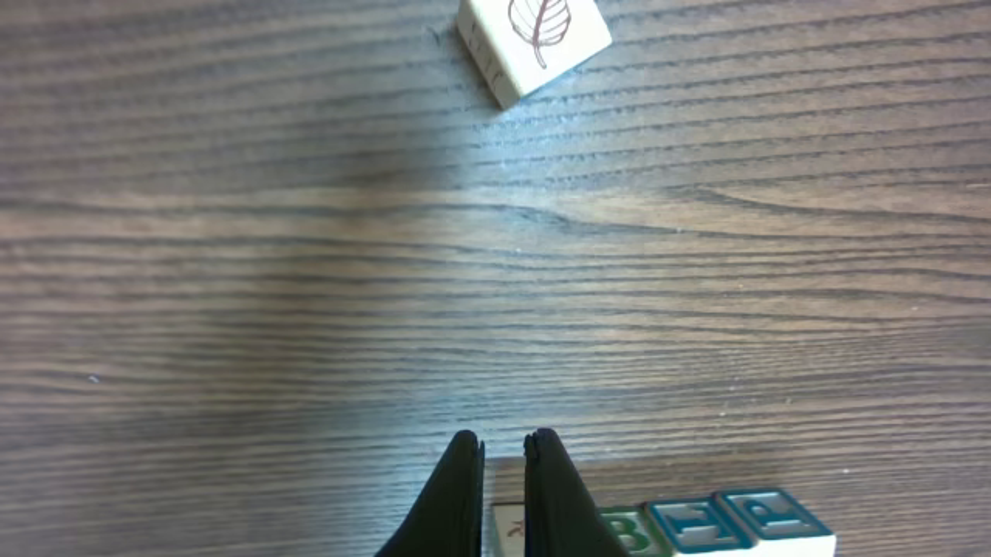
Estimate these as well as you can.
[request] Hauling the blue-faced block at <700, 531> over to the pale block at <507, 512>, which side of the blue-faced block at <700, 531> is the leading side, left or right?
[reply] left
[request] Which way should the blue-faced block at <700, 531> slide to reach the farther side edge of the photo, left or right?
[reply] left
